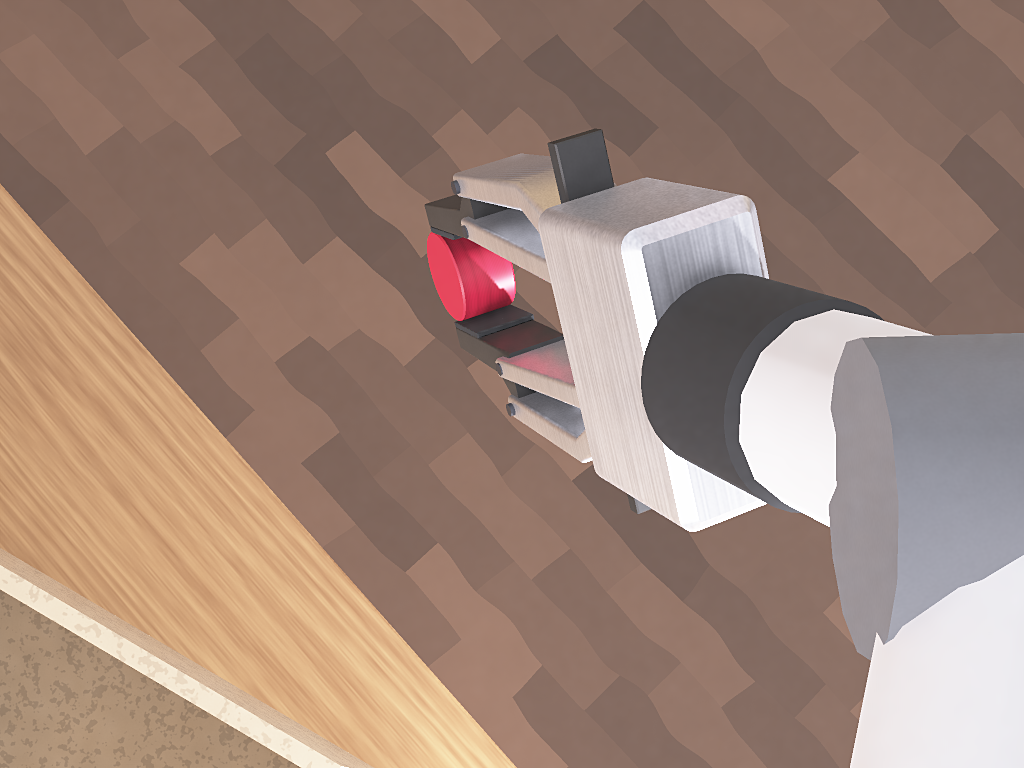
How much more distant than pixel (481, 303) is pixel (58, 633) (mm)? Answer: 272
How much more distant than pixel (234, 741) is pixel (782, 220) (mm)? Answer: 960
How much more distant than the cylinder at (469, 276) is pixel (109, 666) (mm)? Answer: 275
How much more distant than pixel (22, 612) is pixel (1016, 301) (mm)? Answer: 912
How long would a straight line from pixel (782, 220) to the cylinder at (469, 276) be (mm)? Answer: 1274
Determine the distance from pixel (1016, 301) to pixel (58, 633). (Unit: mm) Answer: 1241
